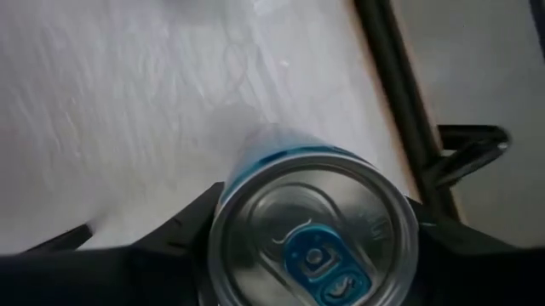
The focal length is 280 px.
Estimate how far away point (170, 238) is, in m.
0.063
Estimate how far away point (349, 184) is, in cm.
7.9
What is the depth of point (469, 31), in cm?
44.8
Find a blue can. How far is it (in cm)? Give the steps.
Location: (314, 229)
Opposite edges: (215, 215), (414, 215)
Size in pixels = 414 - 215 = 199 px
Actual size ≈ 5.6 cm
Depth = focal length · actual size / size in pixels = 280 · 5.6 / 199 = 7.9 cm
